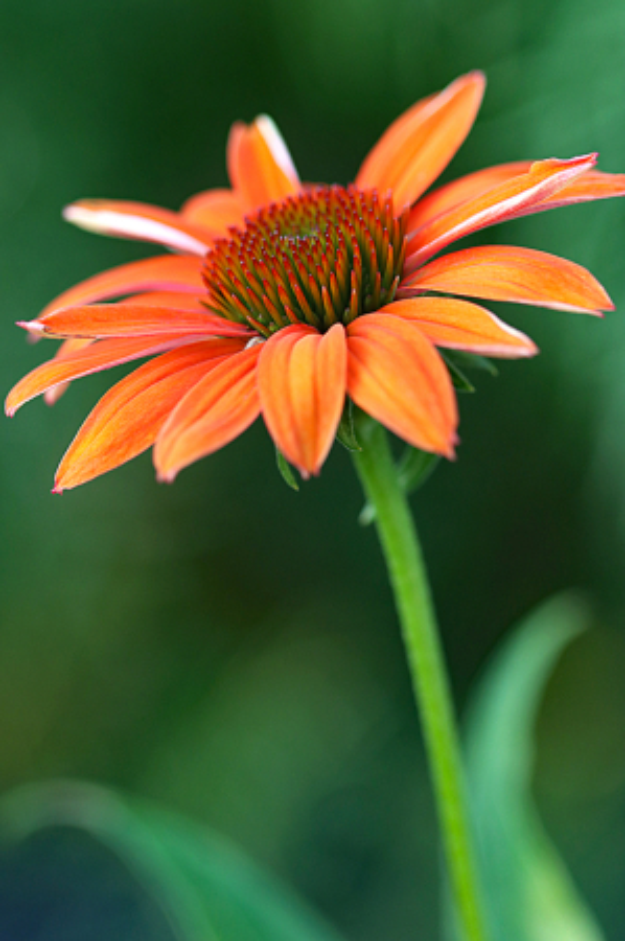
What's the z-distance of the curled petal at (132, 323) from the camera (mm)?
It's 189 mm away.
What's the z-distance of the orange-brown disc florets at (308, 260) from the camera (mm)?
It's 190 mm away.
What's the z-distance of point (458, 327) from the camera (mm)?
It's 168 mm away.
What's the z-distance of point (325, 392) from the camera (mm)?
It's 162 mm away.
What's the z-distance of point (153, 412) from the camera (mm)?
It's 178 mm away.
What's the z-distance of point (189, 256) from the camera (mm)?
It's 227 mm away.
